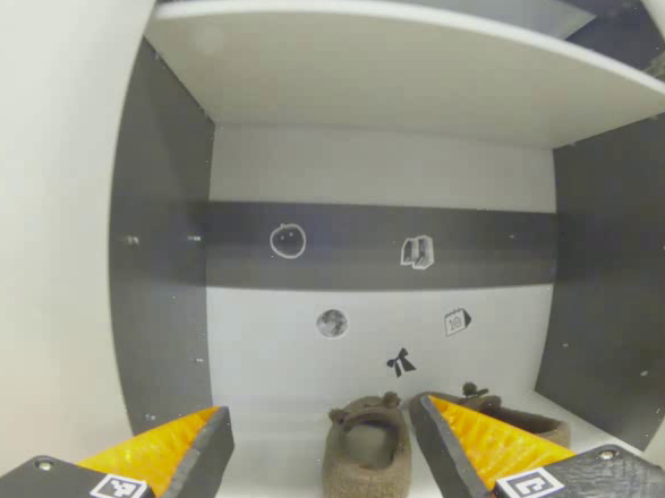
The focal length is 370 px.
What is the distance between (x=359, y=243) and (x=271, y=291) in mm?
115

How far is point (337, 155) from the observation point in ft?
1.295

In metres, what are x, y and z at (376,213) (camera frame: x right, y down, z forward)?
(0.049, -0.045, 0.399)

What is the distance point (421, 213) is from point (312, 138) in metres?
0.159

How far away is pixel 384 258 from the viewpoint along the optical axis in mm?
405

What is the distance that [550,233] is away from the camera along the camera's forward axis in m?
0.432

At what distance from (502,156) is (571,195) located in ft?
0.382

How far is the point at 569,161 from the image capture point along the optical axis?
40.4 centimetres

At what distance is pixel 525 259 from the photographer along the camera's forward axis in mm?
428

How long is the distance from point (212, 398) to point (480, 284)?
36.5 cm

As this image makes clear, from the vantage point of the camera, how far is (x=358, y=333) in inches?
16.01

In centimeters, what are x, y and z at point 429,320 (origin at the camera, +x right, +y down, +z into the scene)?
(11.7, 9.9, 41.6)

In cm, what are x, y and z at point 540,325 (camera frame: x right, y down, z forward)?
(29.2, 12.6, 43.9)

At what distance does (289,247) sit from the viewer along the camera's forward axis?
0.393 meters

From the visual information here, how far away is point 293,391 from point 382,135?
359mm

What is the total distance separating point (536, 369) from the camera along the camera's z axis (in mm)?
444

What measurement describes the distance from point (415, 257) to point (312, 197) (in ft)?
0.462

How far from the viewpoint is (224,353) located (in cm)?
39.2
